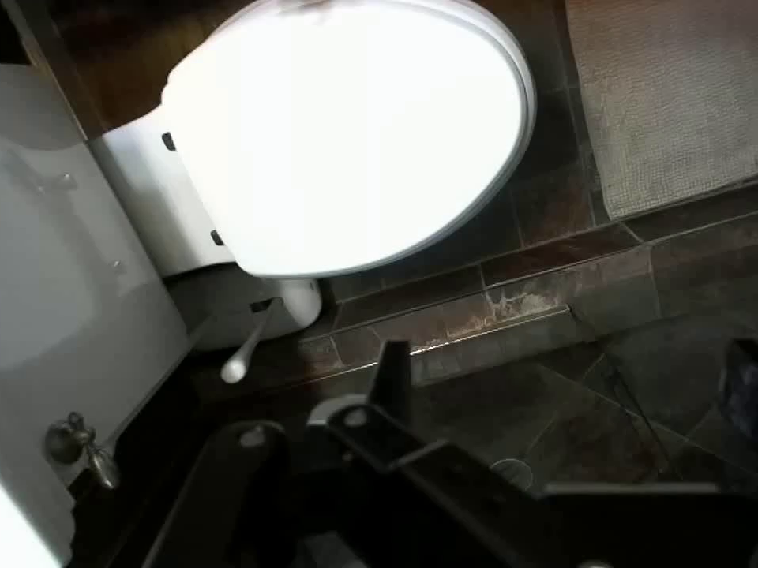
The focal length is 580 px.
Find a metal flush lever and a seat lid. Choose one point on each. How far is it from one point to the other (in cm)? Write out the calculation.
Metal flush lever: at (67, 436), depth ≈ 55.1 cm
Seat lid: at (345, 103), depth ≈ 69.9 cm
Offset across the image ≈ 43.3 cm
Depth offset = 69.9 - 55.1 = 14.8 cm
Straight-line distance = √(offset across the image² + depth offset²) = √(43.3² + 14.8²) = 45.8 cm
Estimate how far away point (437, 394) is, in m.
1.245
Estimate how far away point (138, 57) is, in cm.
105.2
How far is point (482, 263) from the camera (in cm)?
121.2
